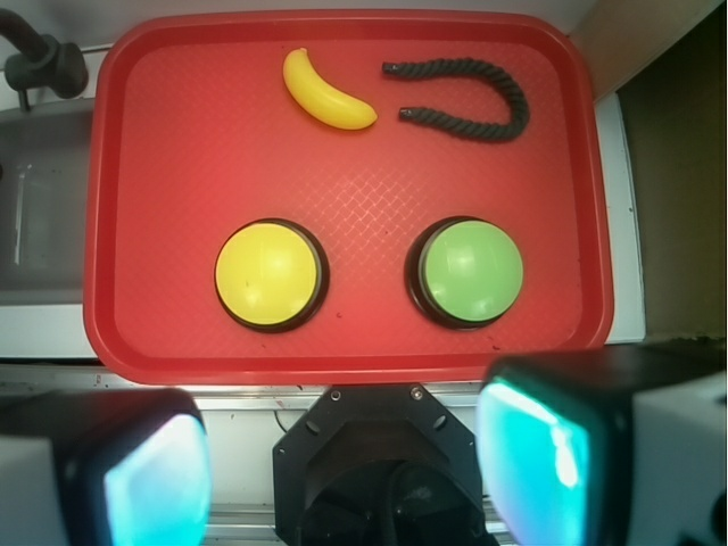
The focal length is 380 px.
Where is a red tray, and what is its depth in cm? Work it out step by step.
Position in the image: (341, 352)
Endpoints: (89, 198), (603, 195)
Size in pixels = √((603 − 89)² + (198 − 195)²) = 514 px
Real size ≈ 42.5 cm
Depth = focal length × real size ÷ size in pixels = 380 × 42.5 ÷ 514 = 31.4 cm
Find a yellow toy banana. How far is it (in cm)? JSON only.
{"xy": [329, 100], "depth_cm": 29.5}
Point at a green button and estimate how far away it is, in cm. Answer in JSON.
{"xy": [466, 273], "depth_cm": 26.8}
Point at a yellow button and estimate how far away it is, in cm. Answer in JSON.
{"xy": [272, 275], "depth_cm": 26.9}
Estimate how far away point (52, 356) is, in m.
0.319
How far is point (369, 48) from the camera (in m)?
0.317
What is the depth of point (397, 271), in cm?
30.3
